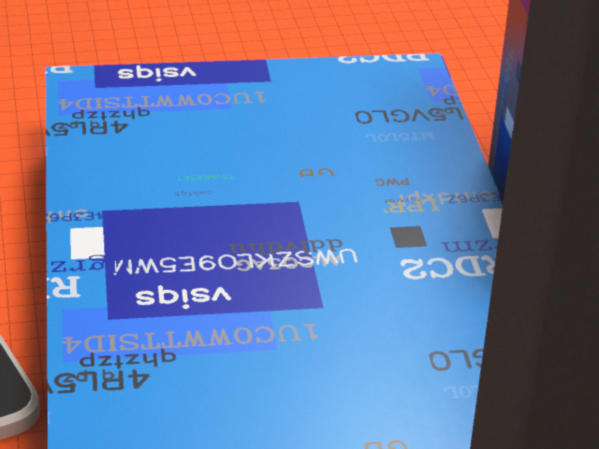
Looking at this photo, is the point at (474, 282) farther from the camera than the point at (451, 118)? No.
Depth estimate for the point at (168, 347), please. 44.7 cm.
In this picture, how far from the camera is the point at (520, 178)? 23.7 cm.
